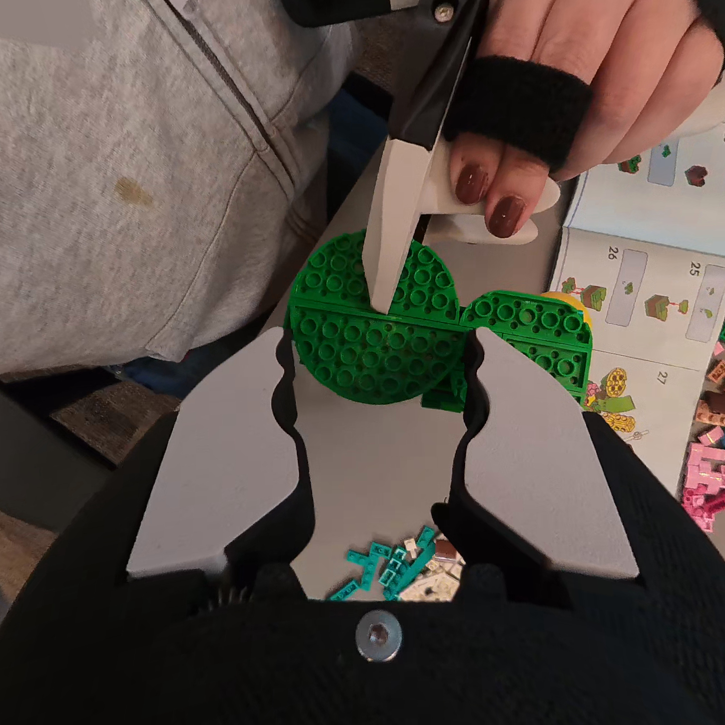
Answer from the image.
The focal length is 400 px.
Is the spot at pixel (670, 180) at a shallower depth than the spot at pixel (430, 133)? Yes or no?
=> no
Between the spot at pixel (137, 500) and the spot at pixel (500, 160), which is nearer the lens?
=> the spot at pixel (137, 500)
Camera distance of the bigger lobe at pixel (370, 344), in mm?
=> around 143 mm
how far away is the spot at pixel (529, 156) from the camera in this shot
I need it in mm.
=> around 122 mm
What distance separates the spot at pixel (681, 643) from the camera, in mm?
=> around 51 mm
